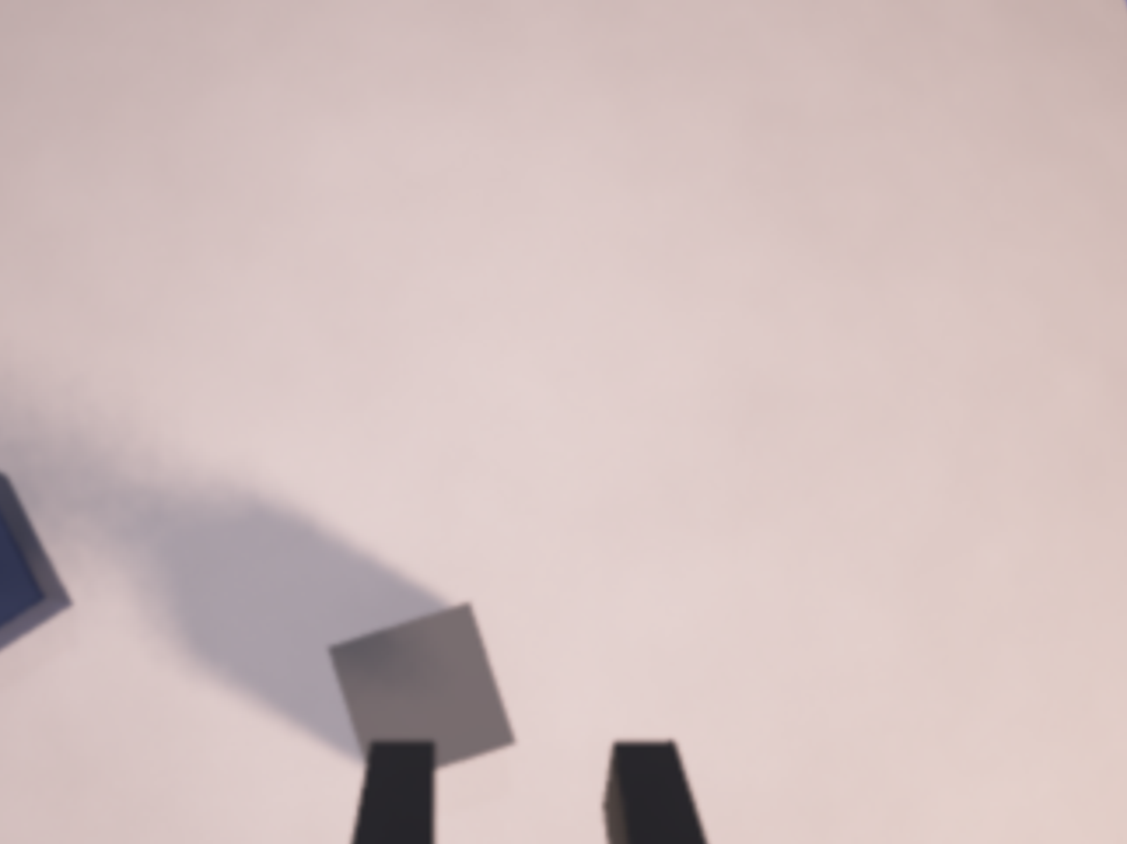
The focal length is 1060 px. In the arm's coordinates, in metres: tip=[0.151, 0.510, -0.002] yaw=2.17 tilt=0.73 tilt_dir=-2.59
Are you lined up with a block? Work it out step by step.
Block: at (425, 684)
Going straight down, the gripper lands at: (491, 750)
Gap right in the picture ≈ -0.012 m
Gap up in the picture ≈ 0.012 m
Picture right, in the arm's axes = (cos(yaw), sin(yaw)) = (cos(2.17), sin(2.17)) = (-0.564, 0.826)
Picture up, in the arm's axes = (-sin(yaw), cos(yaw)) = (-0.826, -0.564)
Move = gap right × picture right + gap up × picture up = -0.012 × (-0.564, 0.826) + 0.012 × (-0.826, -0.564) = (-0.003, -0.017) m
Target = tip + move = (0.151, 0.510) + (-0.003, -0.017) = (0.148, 0.493) m
Distance to move = √((-0.003)² + (-0.017)²) = 0.017 m
Lined up (within 0.02 m)? 0.017 < 0.02, so yes
